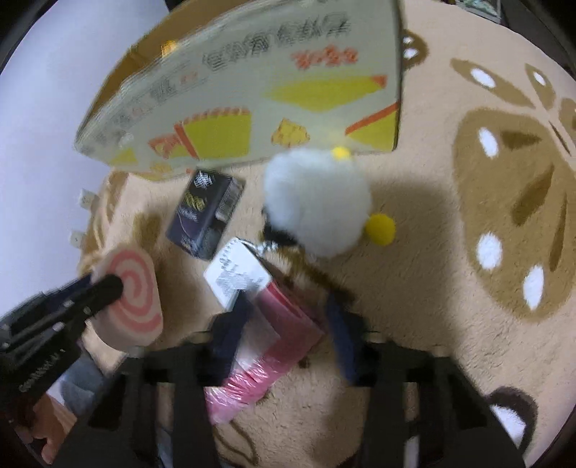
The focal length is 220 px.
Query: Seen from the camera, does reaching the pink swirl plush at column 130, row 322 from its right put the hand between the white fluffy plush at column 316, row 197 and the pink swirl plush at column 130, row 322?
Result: yes
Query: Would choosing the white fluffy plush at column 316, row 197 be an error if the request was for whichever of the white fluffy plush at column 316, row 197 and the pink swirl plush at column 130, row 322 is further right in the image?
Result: no
